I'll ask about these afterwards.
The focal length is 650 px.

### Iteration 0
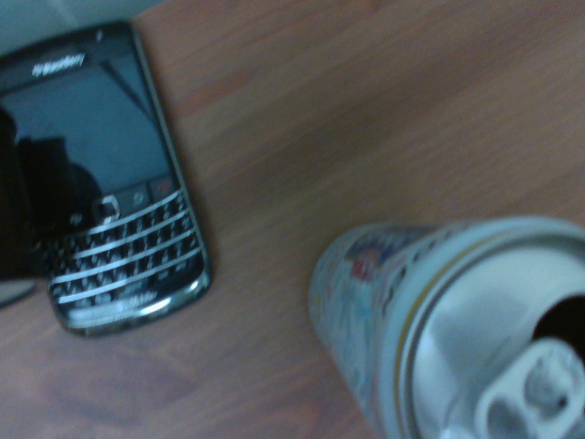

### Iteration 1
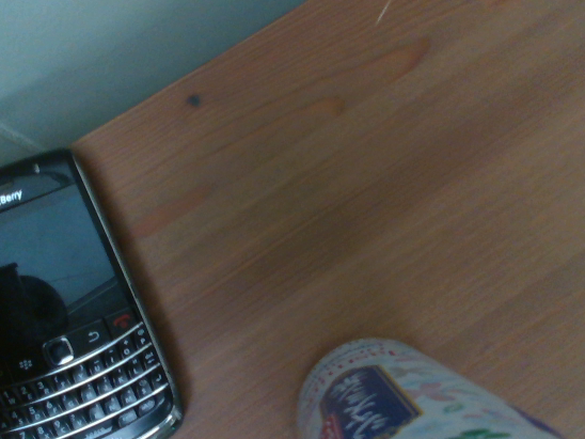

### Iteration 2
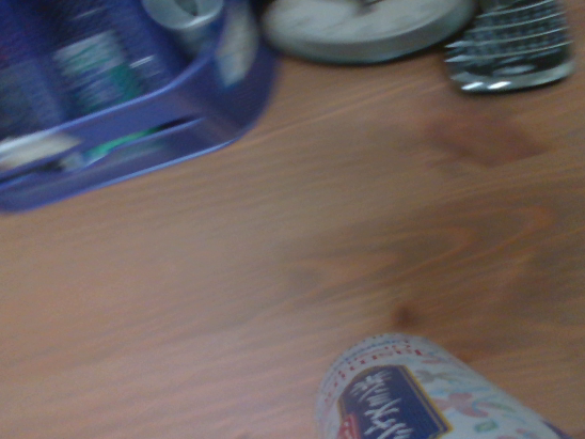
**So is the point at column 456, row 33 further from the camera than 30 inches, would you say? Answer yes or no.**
no

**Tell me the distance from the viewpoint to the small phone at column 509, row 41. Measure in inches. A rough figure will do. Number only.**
14

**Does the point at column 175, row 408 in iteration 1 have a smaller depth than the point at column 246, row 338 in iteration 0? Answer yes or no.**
yes

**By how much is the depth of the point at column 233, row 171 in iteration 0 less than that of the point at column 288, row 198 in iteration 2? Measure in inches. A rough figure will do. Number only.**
3

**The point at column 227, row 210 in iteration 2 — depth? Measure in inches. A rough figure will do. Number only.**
15

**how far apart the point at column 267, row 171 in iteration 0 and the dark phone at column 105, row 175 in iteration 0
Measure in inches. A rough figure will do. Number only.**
3

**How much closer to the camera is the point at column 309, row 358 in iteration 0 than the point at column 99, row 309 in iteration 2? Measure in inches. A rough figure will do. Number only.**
3

